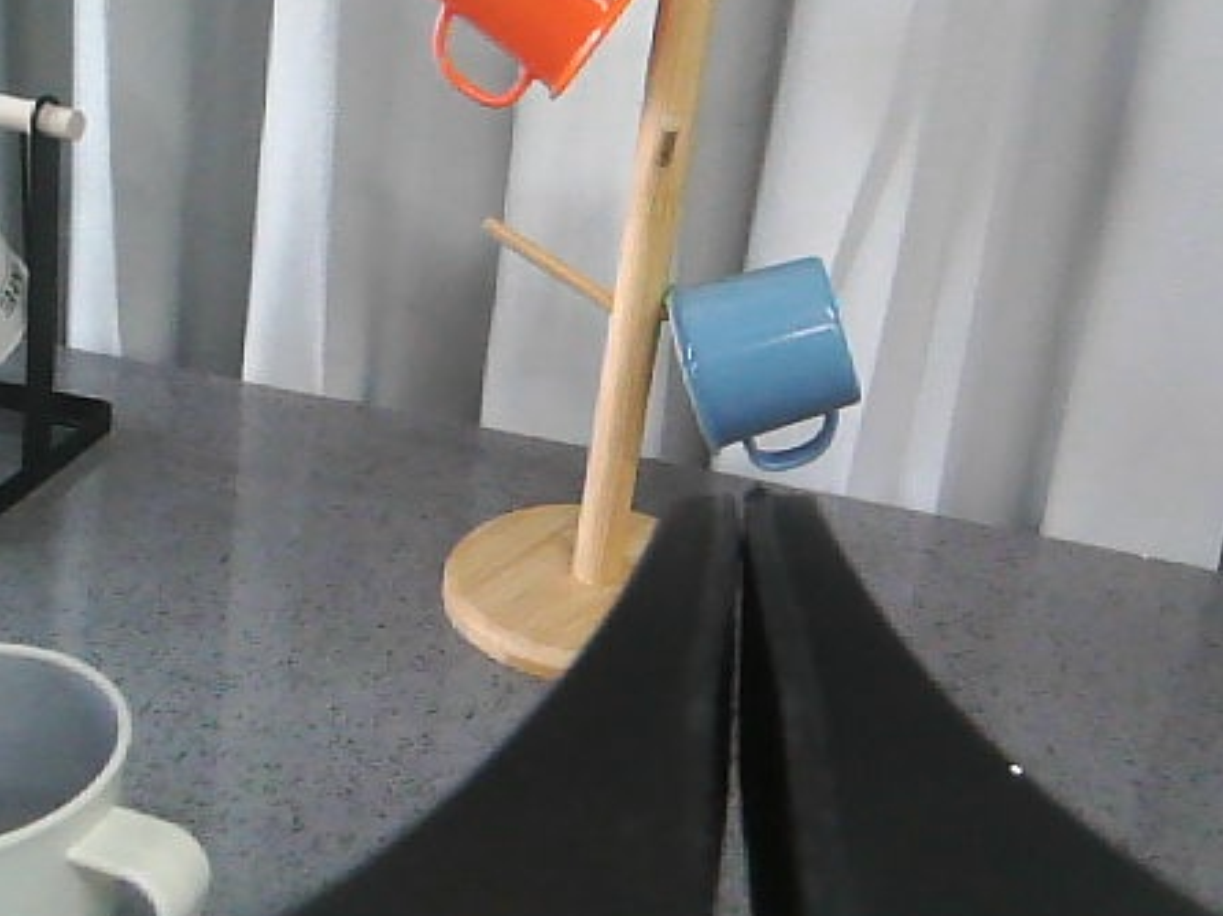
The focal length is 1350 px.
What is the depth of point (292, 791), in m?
0.47
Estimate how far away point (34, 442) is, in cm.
62.0
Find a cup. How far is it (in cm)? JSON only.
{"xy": [758, 338], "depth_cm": 54.7}
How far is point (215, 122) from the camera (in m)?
0.75
